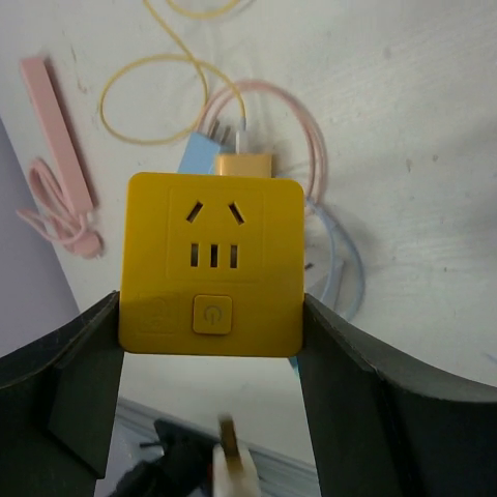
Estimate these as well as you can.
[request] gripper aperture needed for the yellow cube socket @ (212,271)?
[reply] 5.6 cm
